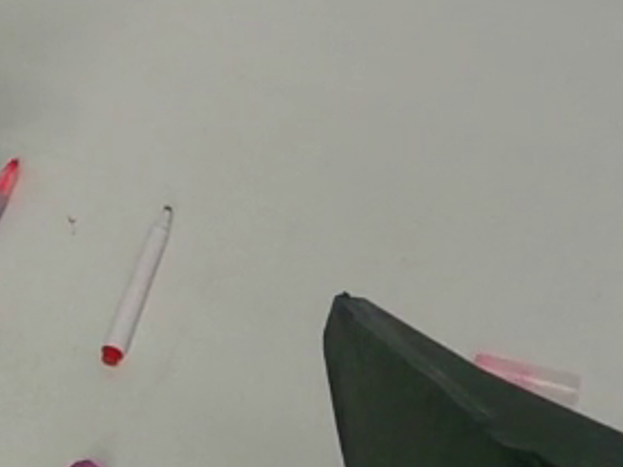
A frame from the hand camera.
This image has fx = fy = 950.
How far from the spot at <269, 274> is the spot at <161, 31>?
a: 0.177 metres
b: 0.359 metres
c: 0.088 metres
a
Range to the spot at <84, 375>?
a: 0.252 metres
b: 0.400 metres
b
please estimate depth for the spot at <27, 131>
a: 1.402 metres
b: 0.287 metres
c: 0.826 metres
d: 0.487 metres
d
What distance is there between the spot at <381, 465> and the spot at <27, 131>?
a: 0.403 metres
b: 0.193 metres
a
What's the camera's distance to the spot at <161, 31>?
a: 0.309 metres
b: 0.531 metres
b
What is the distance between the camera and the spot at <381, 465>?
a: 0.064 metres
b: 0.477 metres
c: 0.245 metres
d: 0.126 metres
d
